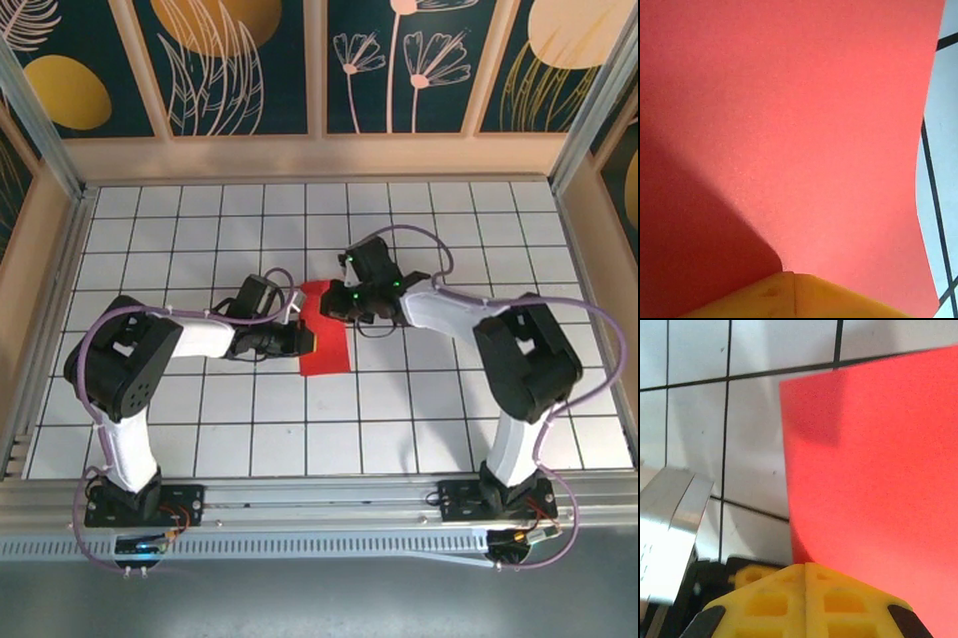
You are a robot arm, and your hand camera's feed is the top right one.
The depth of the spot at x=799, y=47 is 96 mm.
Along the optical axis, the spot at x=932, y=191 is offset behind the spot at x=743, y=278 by 61 mm.
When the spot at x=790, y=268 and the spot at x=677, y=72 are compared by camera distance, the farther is the spot at x=790, y=268.
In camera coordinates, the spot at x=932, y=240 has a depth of 149 mm.
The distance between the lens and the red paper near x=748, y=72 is 85 mm.
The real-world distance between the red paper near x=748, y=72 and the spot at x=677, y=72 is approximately 18 mm.
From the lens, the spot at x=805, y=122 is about 98 mm away.
